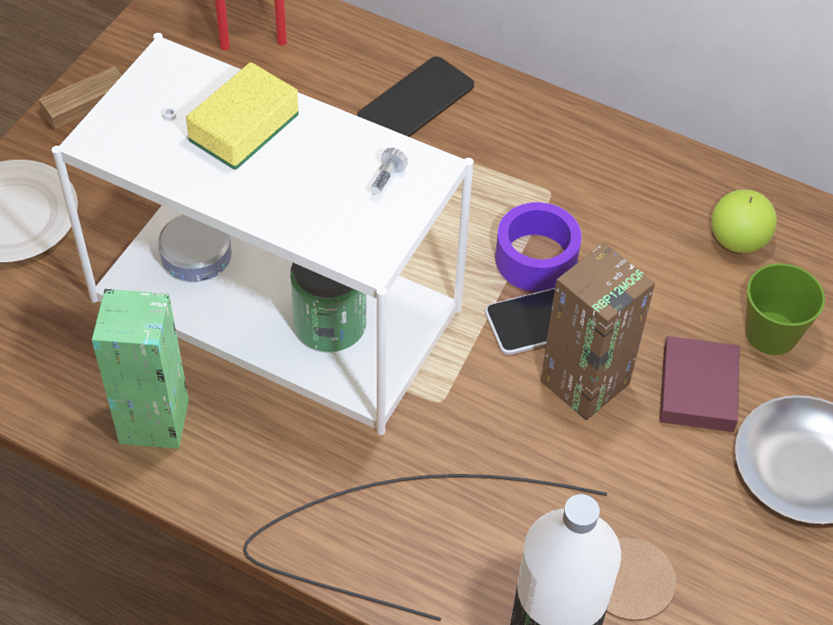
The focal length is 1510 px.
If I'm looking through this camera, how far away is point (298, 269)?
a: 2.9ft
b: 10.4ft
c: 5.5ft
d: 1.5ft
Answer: c
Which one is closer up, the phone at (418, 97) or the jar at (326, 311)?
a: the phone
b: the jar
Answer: b
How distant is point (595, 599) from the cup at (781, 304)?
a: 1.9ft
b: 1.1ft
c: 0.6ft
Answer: a
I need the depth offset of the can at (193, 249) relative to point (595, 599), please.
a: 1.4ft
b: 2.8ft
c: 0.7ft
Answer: a
